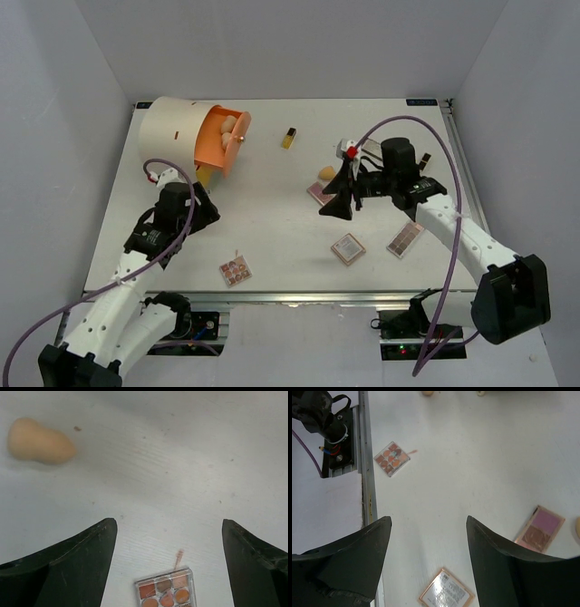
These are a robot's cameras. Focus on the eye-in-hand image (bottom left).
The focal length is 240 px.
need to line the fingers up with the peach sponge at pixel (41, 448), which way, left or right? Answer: In the photo, the peach sponge at pixel (41, 448) is found to the left of the gripper.
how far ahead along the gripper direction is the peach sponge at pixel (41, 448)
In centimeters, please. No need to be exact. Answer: The forward offset of the peach sponge at pixel (41, 448) from the gripper's fingertips along the approach axis is 9 cm.
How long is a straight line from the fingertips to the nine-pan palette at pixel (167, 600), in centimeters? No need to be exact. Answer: The distance from the fingertips to the nine-pan palette at pixel (167, 600) is 18 cm.
